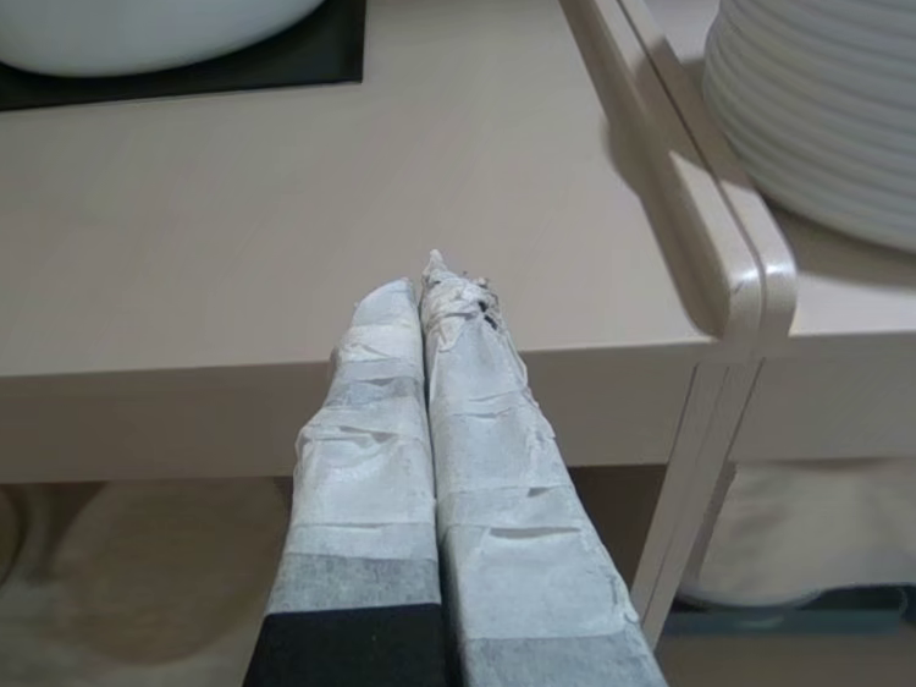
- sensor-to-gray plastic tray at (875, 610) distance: 66.5 cm
